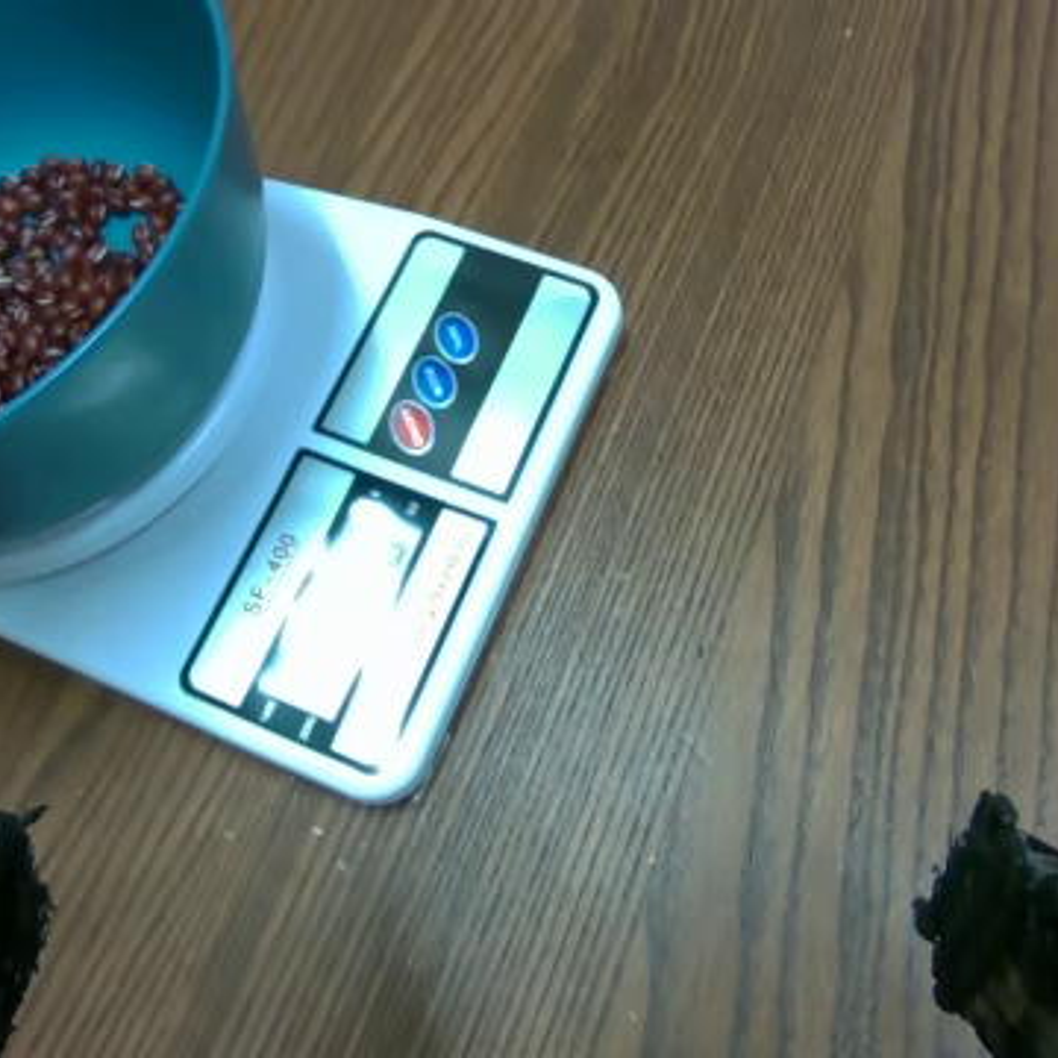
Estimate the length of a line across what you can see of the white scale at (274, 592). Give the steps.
Actual size ≈ 15.0 cm
Opposite edges: (137, 698), (362, 203)
Size in pixels = √((362 − 137)² + (698 − 203)²) = 544 px
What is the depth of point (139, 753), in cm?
24.7
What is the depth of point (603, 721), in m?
0.23
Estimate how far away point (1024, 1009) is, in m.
0.09
